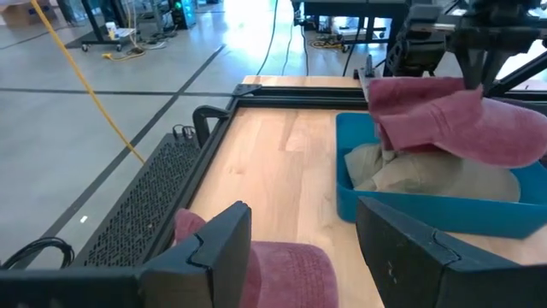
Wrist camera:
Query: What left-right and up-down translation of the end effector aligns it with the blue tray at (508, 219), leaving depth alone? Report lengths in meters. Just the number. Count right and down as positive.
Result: [0.259, 0.121]
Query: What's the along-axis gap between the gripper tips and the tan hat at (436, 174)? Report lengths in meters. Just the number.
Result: 0.208
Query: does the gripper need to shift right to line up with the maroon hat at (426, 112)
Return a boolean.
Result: true
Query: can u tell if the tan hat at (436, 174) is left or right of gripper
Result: right
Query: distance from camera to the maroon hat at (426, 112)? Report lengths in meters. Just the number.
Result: 0.308
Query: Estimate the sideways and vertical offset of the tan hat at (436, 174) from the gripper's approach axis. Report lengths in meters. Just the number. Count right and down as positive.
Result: [0.182, 0.076]
